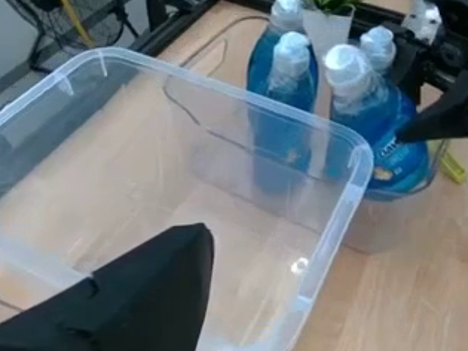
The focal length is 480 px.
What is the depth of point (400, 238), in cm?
46.6
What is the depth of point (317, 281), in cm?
26.6
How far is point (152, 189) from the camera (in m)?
0.480
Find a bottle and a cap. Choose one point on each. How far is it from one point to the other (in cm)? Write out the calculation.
Bottle: at (372, 107), depth ≈ 39.4 cm
Cap: at (348, 67), depth ≈ 36.8 cm
Difference in the image plane ≈ 3.6 cm
Depth difference = 39.4 − 36.8 = 2.6 cm
Straight-line distance = √(difference in the image plane² + depth difference²) = √(3.6² + 2.6²) = 4.4 cm
